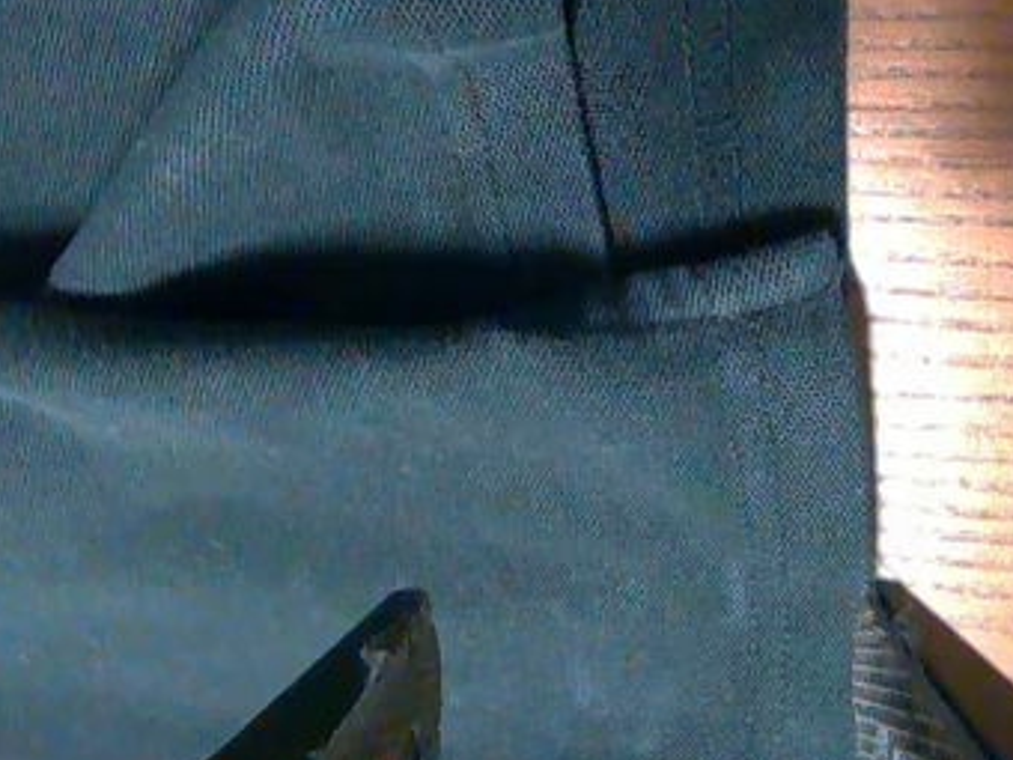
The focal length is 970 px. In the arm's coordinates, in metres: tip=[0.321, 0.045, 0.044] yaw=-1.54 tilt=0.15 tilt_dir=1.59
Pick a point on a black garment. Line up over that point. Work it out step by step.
Black garment: at (269, 102)
Going straight down, the gripper lands at: (692, 407)
Gap right in the picture ~ -0.060 m
Gap up in the picture ~ 0.042 m
Picture right, in the arm's axes = (cos(yaw), sin(yaw)) = (cos(-1.54), sin(-1.54)) = (0.031, -1.000)
Picture up, in the arm's axes = (-sin(yaw), cos(yaw)) = (1.000, 0.031)
Move = gap right * picture right + gap up * picture up = -0.060 * (0.031, -1.000) + 0.042 * (1.000, 0.031) = (0.040, 0.061) m
Target = tip + move = (0.321, 0.045) + (0.040, 0.061) = (0.361, 0.106) m
Length of the move = sqrt(0.040**2 + 0.061**2) = 0.073 m
Lined up already (within 0.02 m)? 0.073 >= 0.02, so no
